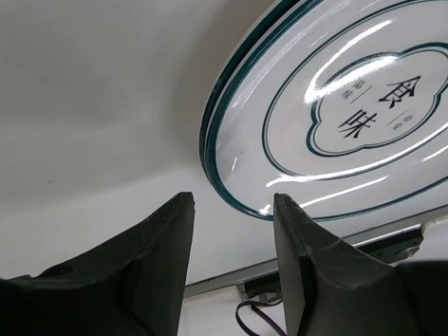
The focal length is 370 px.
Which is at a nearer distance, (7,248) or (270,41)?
(270,41)

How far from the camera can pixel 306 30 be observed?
127mm

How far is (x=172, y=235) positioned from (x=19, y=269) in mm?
194

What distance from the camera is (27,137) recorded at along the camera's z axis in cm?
15.7

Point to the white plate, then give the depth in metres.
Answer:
[366,98], 0.168 metres

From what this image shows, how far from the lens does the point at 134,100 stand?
5.97 inches

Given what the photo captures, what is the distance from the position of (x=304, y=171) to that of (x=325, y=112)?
0.165ft

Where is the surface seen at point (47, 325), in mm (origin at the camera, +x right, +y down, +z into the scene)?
(-23, 21, 51)

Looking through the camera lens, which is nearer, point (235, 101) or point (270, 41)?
point (270, 41)

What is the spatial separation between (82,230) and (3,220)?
43 mm

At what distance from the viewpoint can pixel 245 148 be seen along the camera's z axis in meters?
0.178

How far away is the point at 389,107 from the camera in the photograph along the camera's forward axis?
0.179m

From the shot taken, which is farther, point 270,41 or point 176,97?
point 176,97

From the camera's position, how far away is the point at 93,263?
0.082 meters

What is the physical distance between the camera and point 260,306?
44.3 centimetres

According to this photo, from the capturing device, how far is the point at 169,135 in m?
0.173

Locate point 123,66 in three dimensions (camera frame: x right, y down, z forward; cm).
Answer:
(-3.6, -3.7, 13.7)

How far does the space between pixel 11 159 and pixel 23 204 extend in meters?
0.039
